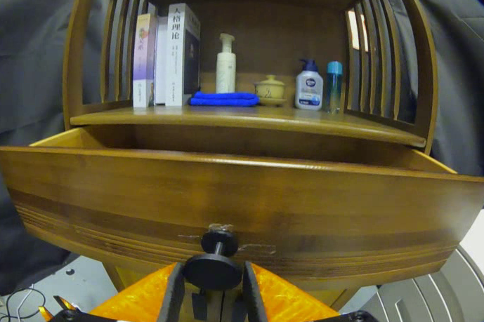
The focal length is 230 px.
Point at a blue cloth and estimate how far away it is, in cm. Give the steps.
Pixel: (238, 99)
Edges: (191, 98), (258, 99)
Span in pixels = √((258 − 191)² + (99 − 98)²) = 67 px
Actual span ≈ 13.2 cm
Distance = focal length × actual span / span in pixels = 230 × 13.2 / 67 = 45.3 cm
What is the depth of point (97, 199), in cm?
17.7
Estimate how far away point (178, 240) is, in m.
0.181
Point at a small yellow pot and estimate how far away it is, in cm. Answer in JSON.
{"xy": [269, 88], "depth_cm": 46.8}
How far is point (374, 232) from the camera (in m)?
0.156
